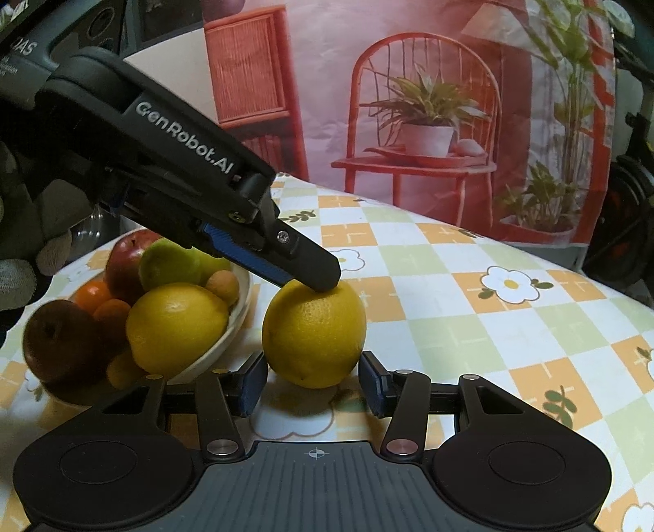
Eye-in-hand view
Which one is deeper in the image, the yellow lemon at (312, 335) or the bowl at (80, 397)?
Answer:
the bowl
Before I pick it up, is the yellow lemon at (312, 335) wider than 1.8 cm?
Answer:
yes
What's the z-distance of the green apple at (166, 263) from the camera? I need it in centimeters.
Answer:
about 18.3 cm
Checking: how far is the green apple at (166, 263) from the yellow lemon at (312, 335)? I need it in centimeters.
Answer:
about 11.8 cm
